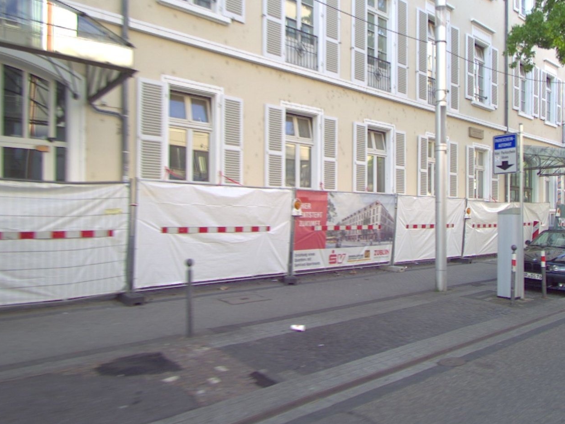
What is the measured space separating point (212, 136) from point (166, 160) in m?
1.24

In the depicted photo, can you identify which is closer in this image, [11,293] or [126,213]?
[11,293]

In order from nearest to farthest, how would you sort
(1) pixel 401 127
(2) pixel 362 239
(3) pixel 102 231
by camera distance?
(3) pixel 102 231
(2) pixel 362 239
(1) pixel 401 127

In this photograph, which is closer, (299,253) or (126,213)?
(126,213)

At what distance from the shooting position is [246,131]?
10116mm

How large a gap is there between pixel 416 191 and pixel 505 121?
6.54 meters

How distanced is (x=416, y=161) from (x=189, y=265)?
33.0ft

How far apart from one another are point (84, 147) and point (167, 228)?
6.48 ft

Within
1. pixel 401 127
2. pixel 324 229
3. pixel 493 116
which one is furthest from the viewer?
pixel 493 116

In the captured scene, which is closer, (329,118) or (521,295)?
(521,295)

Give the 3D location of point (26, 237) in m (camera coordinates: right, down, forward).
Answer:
(-3.66, 0.35, 6.65)

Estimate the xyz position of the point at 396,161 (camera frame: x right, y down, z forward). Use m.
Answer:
(3.40, -1.44, 13.20)

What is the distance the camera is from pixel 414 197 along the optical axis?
12.3 metres

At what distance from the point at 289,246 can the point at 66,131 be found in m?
5.17

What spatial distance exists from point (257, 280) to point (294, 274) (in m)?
1.17

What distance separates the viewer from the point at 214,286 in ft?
29.6

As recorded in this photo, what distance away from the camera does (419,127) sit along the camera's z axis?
14.0 meters

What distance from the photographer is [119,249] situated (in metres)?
7.56

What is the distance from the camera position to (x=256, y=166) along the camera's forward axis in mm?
10281

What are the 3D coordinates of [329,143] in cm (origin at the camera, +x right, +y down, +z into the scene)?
(122, -169, 1156)

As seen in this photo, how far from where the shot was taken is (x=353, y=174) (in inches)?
479

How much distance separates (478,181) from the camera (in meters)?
16.5

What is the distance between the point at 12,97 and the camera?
12.6 m
